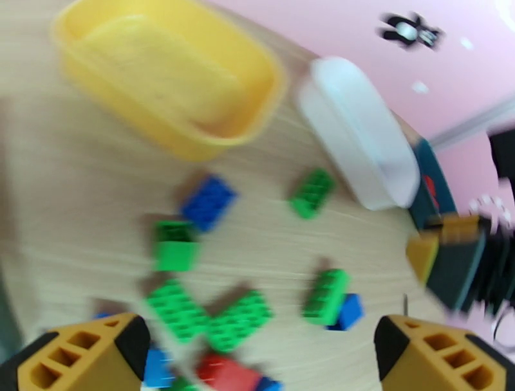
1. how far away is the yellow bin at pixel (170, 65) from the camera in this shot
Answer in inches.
About 10.7 in.
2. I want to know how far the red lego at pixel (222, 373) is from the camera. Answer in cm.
The camera is 18.1 cm from the red lego at pixel (222, 373).
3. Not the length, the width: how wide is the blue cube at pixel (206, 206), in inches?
1.2 in or so.
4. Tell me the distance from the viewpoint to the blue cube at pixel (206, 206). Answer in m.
The camera is 0.233 m from the blue cube at pixel (206, 206).
